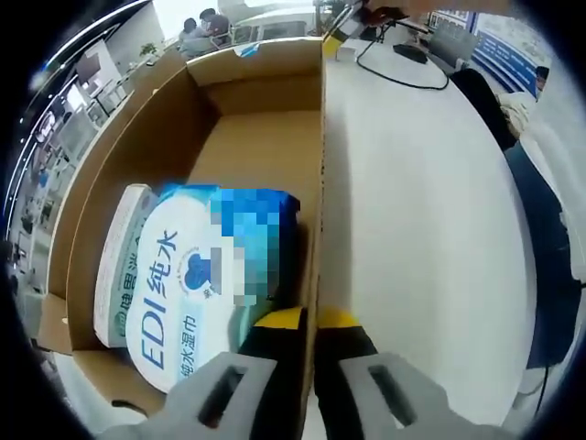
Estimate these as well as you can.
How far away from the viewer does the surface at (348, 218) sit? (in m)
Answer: about 0.149 m
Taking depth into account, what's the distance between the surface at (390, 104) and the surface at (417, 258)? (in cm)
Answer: about 20.5 cm
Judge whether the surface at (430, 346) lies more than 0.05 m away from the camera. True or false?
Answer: true
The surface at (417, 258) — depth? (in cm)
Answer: about 13.2 cm
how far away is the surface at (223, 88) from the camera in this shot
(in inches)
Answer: about 6.6 in
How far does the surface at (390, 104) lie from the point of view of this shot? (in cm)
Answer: about 20.9 cm
